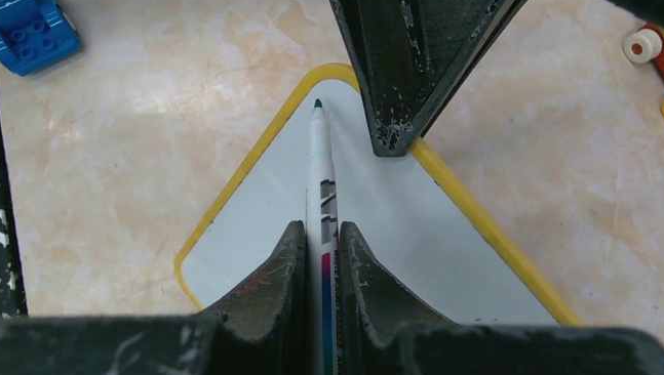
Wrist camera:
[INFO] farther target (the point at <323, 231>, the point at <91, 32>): The point at <91, 32>
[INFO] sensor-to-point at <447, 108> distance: 36.9 centimeters
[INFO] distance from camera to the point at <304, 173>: 20.6 centimeters
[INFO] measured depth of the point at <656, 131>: 37.8 centimeters
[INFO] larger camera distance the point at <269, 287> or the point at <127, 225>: The point at <127, 225>
